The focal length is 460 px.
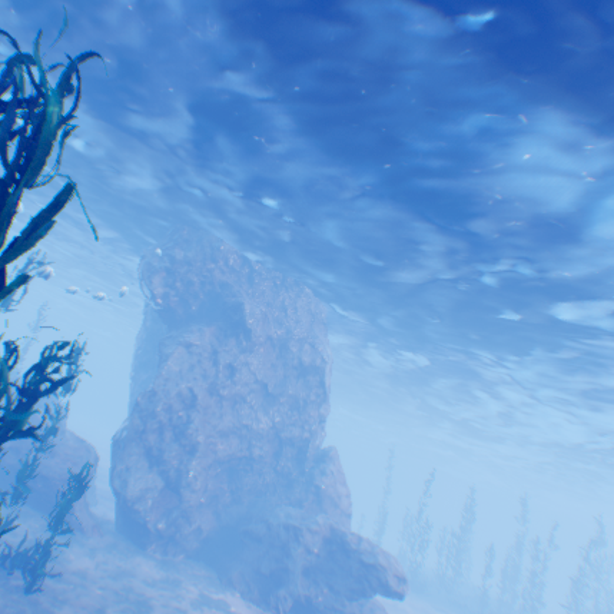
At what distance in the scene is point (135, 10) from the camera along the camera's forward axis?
1017cm

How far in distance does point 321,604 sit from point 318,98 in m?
15.8

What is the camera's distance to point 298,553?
16.4 m

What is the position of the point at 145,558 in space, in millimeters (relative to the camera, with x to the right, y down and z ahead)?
(-5513, 8503, 15129)

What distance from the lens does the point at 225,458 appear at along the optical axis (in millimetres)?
18742

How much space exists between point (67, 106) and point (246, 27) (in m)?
8.37

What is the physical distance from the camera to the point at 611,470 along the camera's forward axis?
127ft

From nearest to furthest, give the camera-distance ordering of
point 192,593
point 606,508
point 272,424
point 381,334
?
1. point 192,593
2. point 272,424
3. point 381,334
4. point 606,508

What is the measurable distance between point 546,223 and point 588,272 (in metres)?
2.74

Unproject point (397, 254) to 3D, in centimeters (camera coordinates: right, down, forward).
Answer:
(319, -194, 1701)

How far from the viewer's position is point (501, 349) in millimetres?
22443

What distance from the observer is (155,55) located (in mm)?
11292

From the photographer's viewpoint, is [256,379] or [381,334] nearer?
[256,379]

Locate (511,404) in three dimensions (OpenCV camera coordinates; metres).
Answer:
(12.86, 6.18, 30.61)

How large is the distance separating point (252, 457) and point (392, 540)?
48441mm

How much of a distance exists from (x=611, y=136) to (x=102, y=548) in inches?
694

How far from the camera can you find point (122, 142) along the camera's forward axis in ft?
51.6

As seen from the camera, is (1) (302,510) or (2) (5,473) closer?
(2) (5,473)

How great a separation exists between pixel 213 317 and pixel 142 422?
5760 millimetres

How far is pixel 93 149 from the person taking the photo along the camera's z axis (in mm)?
16832

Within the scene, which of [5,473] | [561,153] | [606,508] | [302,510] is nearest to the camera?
[561,153]

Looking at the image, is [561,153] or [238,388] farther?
[238,388]

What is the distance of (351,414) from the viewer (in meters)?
61.0
